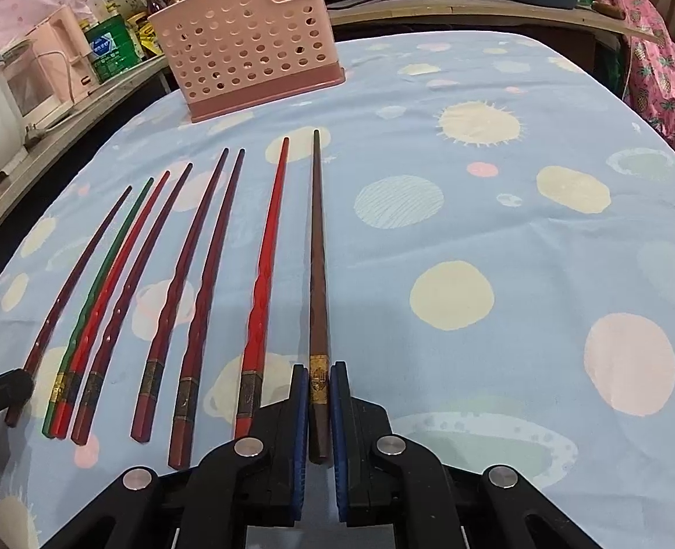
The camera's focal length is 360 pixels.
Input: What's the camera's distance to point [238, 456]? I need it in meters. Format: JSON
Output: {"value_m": 0.06}
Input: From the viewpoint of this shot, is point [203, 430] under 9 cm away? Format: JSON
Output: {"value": false}
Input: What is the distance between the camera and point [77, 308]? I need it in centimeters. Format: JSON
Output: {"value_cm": 20}
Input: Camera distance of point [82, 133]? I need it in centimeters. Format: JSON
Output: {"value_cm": 42}
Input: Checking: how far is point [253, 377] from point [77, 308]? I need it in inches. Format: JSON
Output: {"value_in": 6}
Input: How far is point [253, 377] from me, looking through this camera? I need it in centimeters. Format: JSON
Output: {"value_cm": 14}
